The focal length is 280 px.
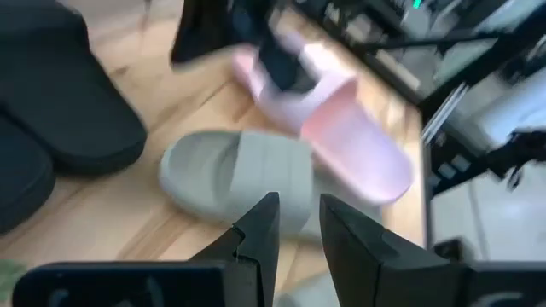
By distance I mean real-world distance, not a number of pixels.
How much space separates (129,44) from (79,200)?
0.646 ft

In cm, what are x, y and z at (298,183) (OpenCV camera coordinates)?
(2.1, 2.6, 26.0)

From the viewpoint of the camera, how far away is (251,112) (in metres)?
0.379

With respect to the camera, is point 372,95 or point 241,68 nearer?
point 241,68

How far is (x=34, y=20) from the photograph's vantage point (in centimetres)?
23.9

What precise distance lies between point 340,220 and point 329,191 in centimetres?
26.5

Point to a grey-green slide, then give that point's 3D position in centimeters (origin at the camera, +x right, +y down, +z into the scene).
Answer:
(240, 174), at (-3.1, 1.6, 24.3)

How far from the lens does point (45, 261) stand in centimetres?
18.5

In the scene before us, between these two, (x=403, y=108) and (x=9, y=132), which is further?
(x=403, y=108)

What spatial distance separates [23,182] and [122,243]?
0.078 meters

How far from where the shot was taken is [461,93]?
2.034 ft

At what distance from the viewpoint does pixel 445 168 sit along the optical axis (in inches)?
30.88

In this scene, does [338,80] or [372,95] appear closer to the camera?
[338,80]

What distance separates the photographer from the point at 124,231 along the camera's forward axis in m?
0.221

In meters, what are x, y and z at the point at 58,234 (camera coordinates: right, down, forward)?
(-0.156, 0.056, 0.196)

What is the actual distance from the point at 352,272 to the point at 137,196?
21.9 cm

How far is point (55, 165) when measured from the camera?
0.211m

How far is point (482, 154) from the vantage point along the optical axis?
2.352 feet
